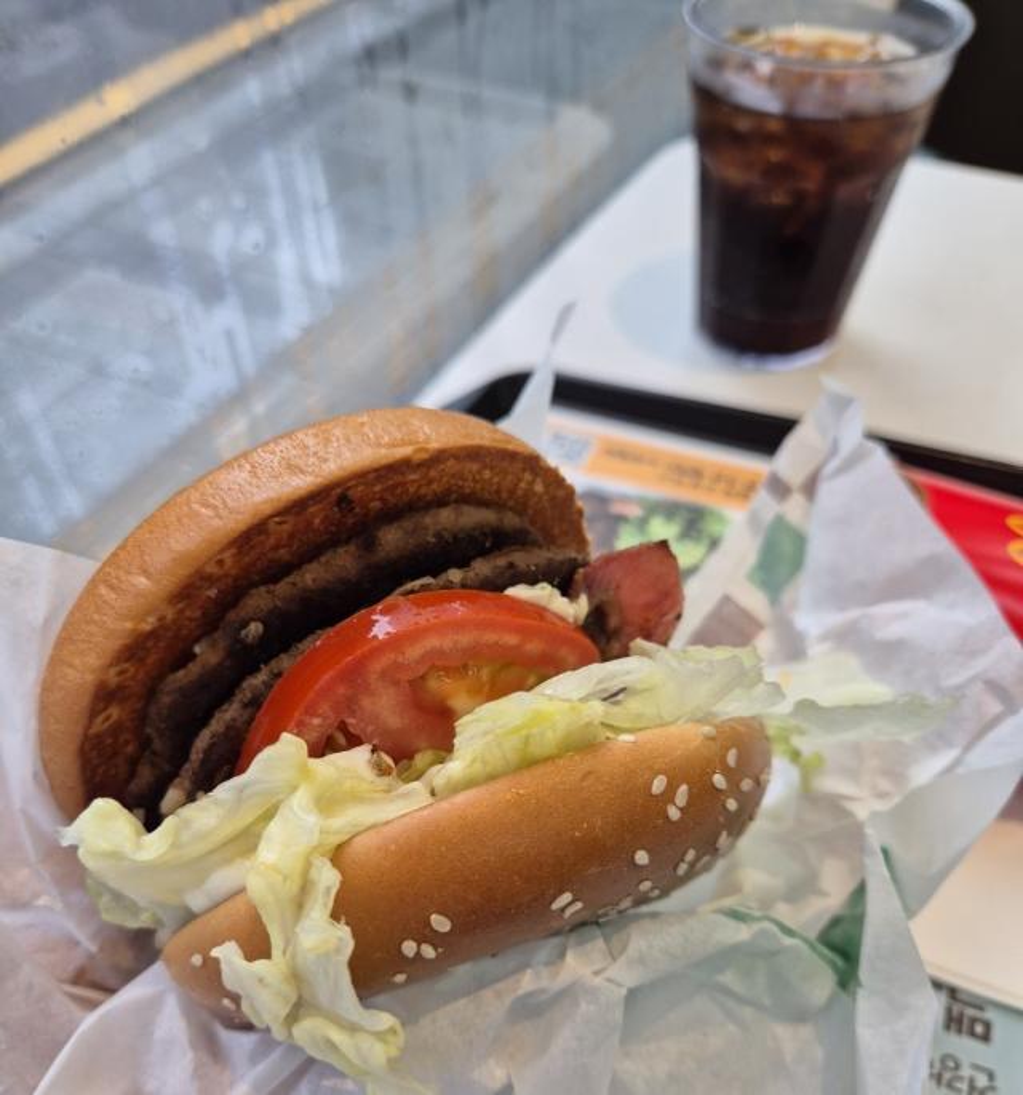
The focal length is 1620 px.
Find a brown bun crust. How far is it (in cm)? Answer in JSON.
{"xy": [518, 854], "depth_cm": 23.4}
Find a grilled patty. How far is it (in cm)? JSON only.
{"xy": [262, 681], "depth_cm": 24.6}
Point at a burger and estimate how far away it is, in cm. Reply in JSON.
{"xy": [386, 723], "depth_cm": 24.4}
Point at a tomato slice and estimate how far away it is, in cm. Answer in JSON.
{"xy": [416, 670], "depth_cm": 24.0}
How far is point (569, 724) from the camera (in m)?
0.239
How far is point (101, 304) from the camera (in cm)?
31.4
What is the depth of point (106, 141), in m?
0.304
